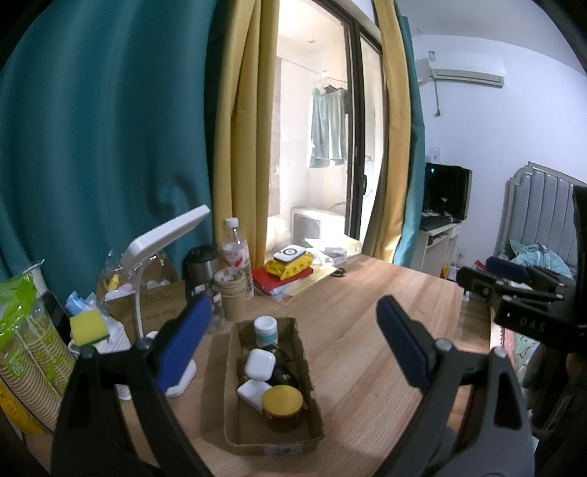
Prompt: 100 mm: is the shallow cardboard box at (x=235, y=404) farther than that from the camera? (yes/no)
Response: Yes.

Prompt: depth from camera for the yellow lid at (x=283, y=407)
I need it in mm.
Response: It's 237 mm away.

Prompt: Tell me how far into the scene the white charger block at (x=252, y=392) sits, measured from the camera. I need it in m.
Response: Its depth is about 0.294 m.

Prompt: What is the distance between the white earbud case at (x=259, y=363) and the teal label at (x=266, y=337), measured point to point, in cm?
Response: That's roughly 6.4 cm.

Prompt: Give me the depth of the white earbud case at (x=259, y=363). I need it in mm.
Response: Roughly 323 mm from the viewpoint.

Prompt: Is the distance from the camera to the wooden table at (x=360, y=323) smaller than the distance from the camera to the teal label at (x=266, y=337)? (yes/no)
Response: No.

